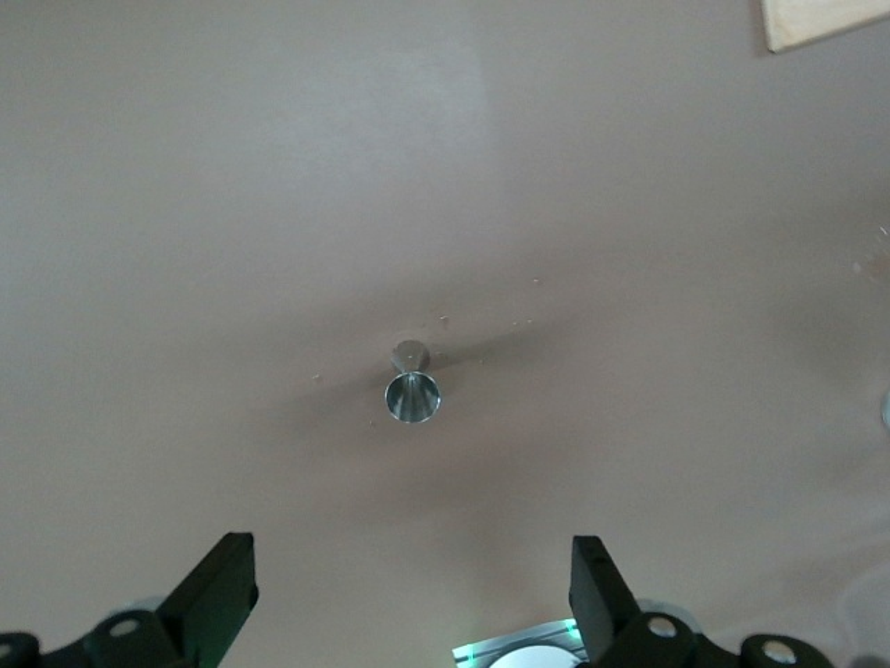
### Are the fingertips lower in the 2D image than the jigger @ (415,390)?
Yes

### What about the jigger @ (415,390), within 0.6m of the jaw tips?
Yes

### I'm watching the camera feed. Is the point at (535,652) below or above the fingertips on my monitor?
Below

